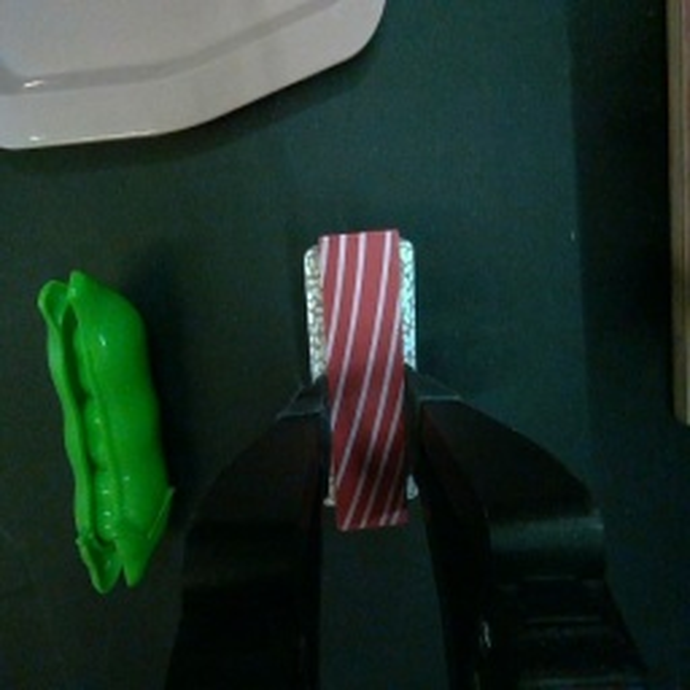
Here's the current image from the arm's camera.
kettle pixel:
not in frame
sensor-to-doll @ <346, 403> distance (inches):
not visible
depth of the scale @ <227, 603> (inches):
not in this picture
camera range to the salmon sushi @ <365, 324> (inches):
5
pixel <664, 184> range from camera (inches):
6
